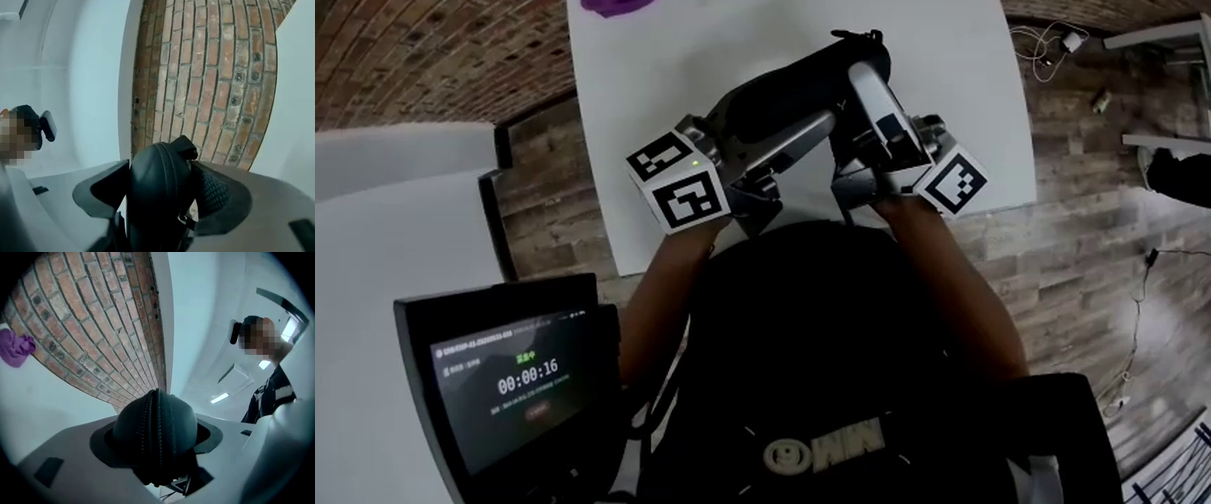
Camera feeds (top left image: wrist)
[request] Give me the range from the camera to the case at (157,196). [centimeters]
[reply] The depth is 8.4cm.
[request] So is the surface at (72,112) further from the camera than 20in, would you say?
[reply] yep
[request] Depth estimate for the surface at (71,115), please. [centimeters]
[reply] Somewhere near 130.1cm.
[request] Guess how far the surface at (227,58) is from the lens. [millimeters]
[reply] Around 293mm.
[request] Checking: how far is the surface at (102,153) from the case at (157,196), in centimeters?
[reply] Around 87.6cm, point to point.
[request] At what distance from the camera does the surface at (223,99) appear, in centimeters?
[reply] Approximately 35.1cm.
